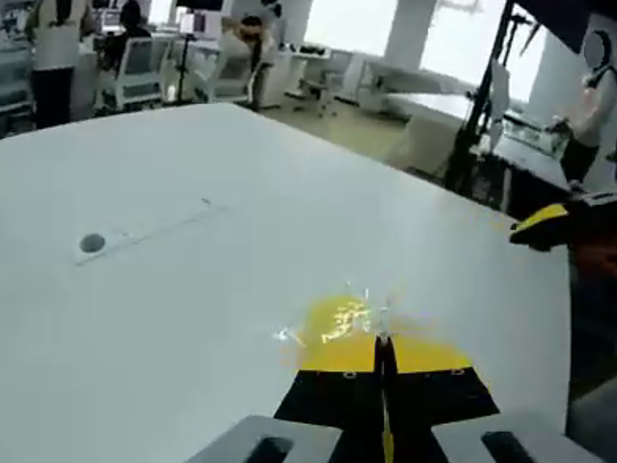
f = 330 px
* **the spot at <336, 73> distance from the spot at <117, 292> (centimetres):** 483.3
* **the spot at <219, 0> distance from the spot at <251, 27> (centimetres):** 118.8
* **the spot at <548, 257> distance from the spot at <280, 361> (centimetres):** 55.7
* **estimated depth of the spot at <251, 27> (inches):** 93.8
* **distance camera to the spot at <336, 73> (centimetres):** 451.3
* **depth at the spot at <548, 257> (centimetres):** 54.6
